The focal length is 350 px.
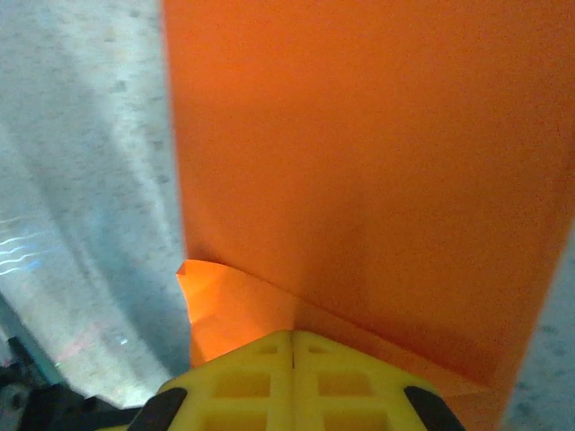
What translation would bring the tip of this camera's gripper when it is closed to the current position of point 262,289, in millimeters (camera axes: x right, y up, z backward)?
(-9, 14, -9)

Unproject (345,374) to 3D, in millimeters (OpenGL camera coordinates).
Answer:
(12, -32, -72)

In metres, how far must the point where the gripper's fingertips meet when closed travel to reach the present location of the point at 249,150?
0.054

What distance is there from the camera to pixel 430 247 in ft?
0.225

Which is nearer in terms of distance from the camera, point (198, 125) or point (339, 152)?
point (339, 152)

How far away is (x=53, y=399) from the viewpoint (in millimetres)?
154

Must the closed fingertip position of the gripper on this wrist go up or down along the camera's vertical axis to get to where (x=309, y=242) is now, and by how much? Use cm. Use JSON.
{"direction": "up", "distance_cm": 2.9}

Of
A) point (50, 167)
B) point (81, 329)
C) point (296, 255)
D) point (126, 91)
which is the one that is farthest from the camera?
point (81, 329)

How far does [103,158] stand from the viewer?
6.00 inches

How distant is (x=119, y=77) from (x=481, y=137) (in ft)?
0.403

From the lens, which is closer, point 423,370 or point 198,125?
point 423,370

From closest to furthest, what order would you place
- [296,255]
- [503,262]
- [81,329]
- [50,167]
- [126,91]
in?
[503,262]
[296,255]
[126,91]
[50,167]
[81,329]

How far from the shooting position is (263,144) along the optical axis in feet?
0.296

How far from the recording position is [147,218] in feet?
0.459

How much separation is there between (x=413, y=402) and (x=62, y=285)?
0.264m

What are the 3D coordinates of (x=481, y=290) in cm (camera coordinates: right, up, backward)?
(3.5, -1.3, -6.4)

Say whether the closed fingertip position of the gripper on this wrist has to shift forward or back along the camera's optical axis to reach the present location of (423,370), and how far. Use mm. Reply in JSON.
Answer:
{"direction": "back", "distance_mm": 18}

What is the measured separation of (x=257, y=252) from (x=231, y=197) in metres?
0.018

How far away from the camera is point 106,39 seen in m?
0.127

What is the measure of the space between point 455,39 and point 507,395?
6.5cm

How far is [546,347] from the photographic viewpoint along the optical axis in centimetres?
6.0

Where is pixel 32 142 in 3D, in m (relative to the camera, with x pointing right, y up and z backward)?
(-0.155, 0.047, -0.211)

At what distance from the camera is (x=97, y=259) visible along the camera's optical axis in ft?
0.618

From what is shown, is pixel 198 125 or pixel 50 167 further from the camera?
pixel 50 167

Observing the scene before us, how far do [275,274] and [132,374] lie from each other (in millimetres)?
151

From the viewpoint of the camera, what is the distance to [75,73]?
0.150 metres

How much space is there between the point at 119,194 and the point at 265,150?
0.091 m
